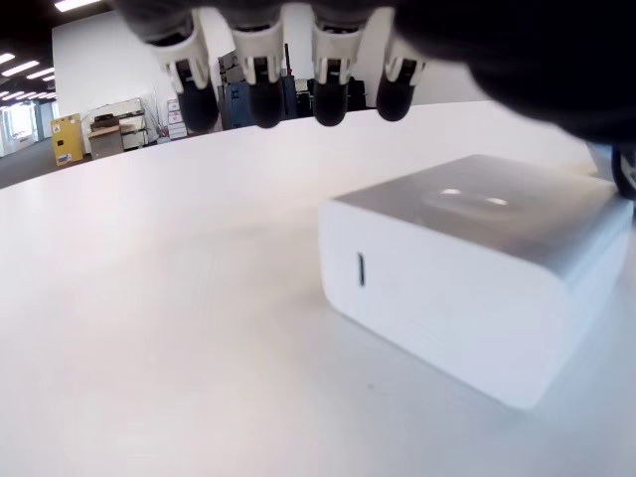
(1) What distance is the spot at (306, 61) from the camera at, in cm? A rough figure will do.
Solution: 614 centimetres.
